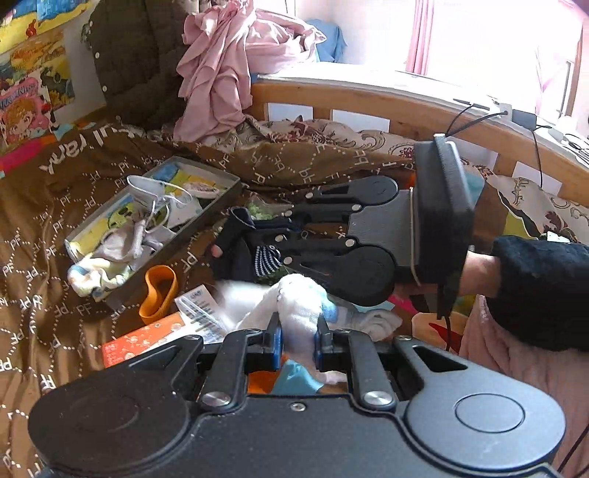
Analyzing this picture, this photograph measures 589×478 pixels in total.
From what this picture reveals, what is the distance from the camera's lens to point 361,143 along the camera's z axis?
494 millimetres

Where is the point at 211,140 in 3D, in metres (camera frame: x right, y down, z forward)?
(-0.220, -0.291, 0.643)

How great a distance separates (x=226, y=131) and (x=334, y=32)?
8.162 feet

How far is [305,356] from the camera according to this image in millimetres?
123

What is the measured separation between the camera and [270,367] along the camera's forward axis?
93 millimetres

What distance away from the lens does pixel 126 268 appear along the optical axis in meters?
0.395

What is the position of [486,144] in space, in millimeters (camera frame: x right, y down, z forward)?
(406, -233, 454)

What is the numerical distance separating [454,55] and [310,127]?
2.451 meters

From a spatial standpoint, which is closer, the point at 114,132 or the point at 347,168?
the point at 347,168

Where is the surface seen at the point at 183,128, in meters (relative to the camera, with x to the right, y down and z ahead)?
(-0.308, -0.336, 0.645)

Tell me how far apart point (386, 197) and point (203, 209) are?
0.400m

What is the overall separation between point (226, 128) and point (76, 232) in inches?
17.59

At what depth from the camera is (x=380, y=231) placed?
8.12 inches

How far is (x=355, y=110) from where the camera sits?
22.26 inches

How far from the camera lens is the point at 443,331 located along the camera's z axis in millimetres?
338

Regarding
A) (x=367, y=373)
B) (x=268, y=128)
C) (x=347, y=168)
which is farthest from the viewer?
(x=268, y=128)

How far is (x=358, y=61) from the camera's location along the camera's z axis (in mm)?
2355

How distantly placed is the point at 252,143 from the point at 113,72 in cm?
63.6

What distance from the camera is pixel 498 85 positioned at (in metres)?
1.679

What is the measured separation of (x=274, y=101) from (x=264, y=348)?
0.702 metres

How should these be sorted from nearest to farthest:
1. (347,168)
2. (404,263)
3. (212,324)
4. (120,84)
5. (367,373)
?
(367,373), (404,263), (212,324), (347,168), (120,84)

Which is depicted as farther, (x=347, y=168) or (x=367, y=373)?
(x=347, y=168)
